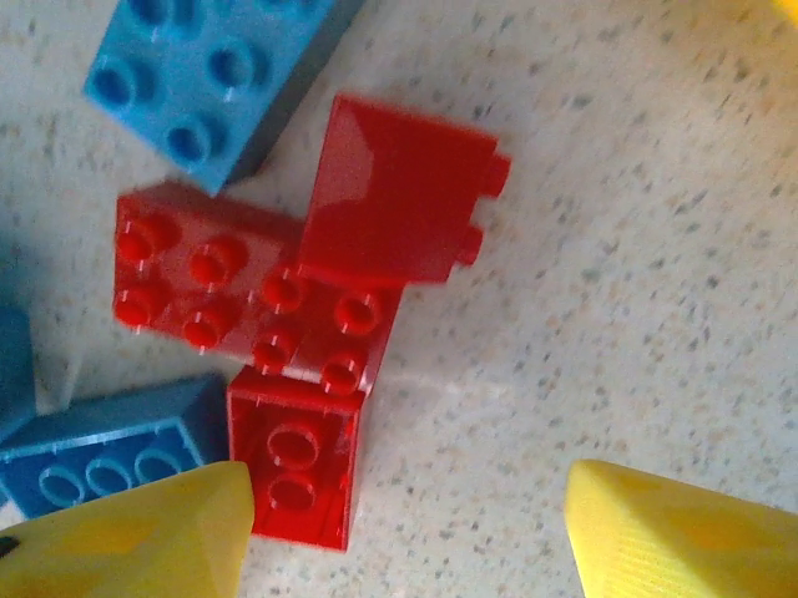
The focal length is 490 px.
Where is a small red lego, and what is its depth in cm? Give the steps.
Position in the image: (403, 177)
Opposite edges: (381, 286), (426, 117)
Size in pixels = sqrt((426 - 381)^2 + (286 - 117)^2) = 175 px
Actual size: about 3.2 cm
Distance from the camera = focal length * actual size / size in pixels = 490 * 3.2 / 175 = 9.0 cm
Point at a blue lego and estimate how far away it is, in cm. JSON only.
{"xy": [208, 77], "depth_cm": 8.5}
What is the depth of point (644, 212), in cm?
10.9
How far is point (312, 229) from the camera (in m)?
0.087
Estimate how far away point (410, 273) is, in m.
0.097
